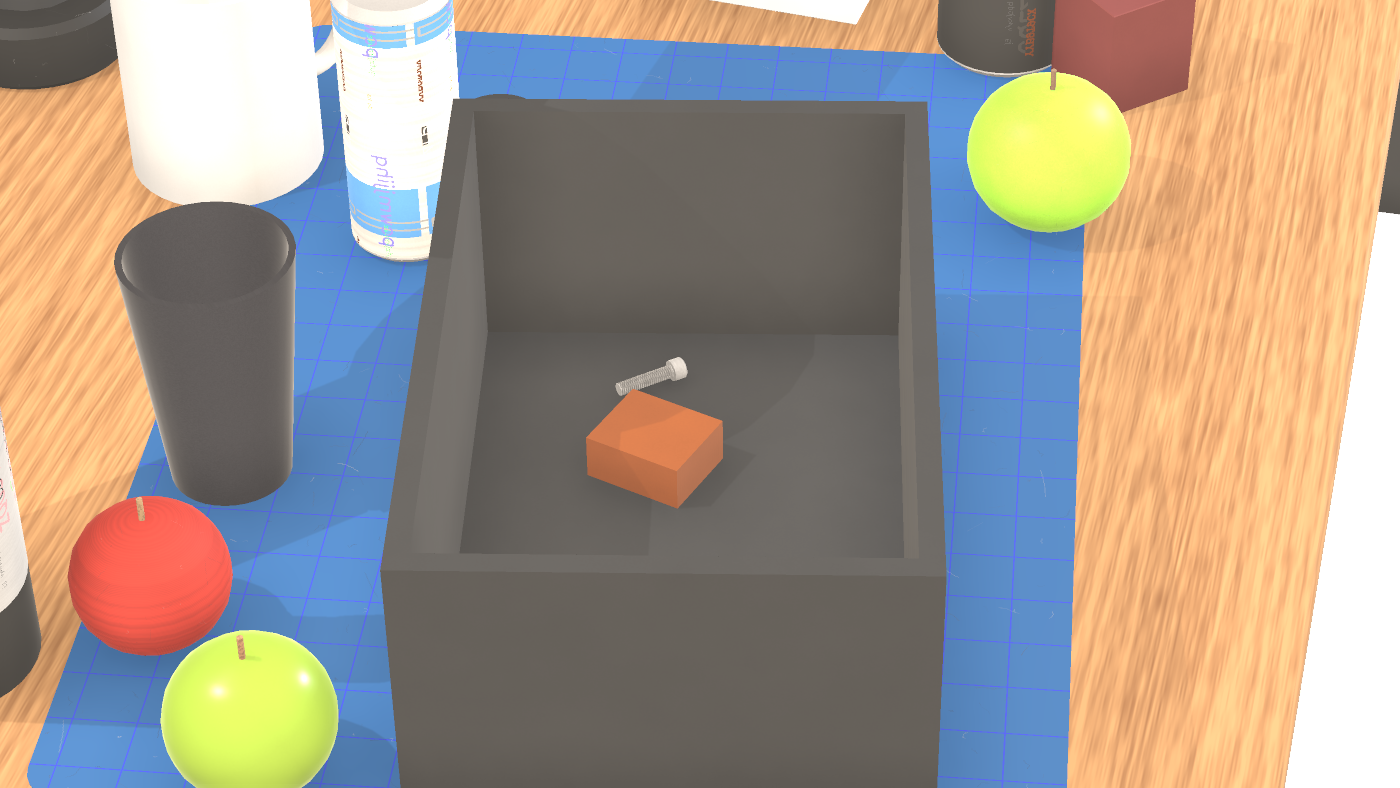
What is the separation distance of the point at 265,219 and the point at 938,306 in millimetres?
314

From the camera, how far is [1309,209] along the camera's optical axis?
1574mm

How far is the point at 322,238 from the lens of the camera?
1.565m

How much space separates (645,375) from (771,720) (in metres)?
0.261

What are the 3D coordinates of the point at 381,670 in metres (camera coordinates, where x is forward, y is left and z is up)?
(1.339, 0.125, -0.109)

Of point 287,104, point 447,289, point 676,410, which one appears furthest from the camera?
point 287,104

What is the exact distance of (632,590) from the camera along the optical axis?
1.207 metres

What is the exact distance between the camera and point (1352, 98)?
1646 mm

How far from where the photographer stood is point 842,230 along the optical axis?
1.464 meters

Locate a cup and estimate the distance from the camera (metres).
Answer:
(216, 347), 1.355 metres

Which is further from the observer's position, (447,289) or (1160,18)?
(1160,18)

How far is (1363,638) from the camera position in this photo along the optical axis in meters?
2.454

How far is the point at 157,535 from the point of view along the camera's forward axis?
1316 millimetres

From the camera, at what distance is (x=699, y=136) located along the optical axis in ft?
4.710

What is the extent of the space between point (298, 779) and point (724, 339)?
330 millimetres

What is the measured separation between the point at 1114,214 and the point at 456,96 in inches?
12.18

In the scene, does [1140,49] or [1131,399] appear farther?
[1140,49]

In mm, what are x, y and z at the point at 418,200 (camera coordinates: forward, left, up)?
(1525, 126, 87)

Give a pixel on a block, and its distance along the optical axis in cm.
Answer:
[654, 448], 140.8 cm
